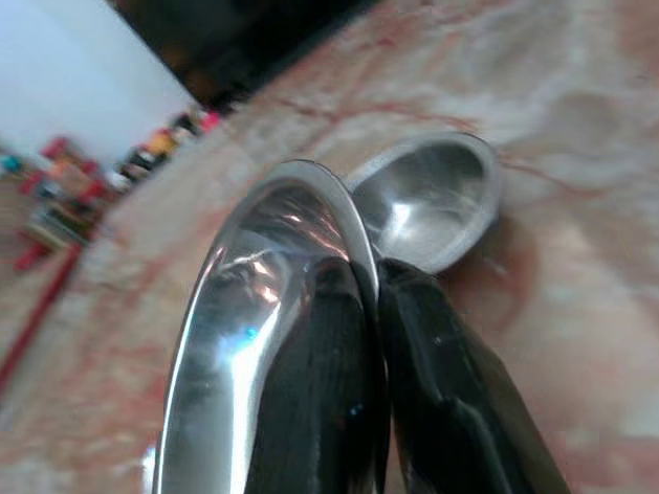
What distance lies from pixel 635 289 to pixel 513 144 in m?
0.133

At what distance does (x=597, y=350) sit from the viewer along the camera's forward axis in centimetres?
17.6

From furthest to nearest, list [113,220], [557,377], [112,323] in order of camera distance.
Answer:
[113,220], [112,323], [557,377]

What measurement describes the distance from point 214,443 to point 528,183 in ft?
0.734

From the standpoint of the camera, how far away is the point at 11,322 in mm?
836

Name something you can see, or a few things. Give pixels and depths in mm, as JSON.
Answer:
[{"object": "small bowl", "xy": [431, 200], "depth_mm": 265}]

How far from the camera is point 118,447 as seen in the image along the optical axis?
1.124 ft

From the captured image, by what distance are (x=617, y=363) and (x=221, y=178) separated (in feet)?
1.775

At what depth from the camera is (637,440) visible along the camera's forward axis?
0.488 feet

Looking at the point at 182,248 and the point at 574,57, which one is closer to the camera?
the point at 574,57

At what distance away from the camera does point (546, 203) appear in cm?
23.9

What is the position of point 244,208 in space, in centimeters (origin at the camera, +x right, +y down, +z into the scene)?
(-3.7, -1.7, 18.3)

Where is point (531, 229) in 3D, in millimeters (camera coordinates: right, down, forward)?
(112, -10, 233)

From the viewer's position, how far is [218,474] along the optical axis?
0.180 m

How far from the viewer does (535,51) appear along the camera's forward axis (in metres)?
0.347

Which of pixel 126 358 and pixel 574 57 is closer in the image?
pixel 574 57

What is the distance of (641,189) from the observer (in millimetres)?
213

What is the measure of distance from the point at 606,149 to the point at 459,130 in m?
0.113
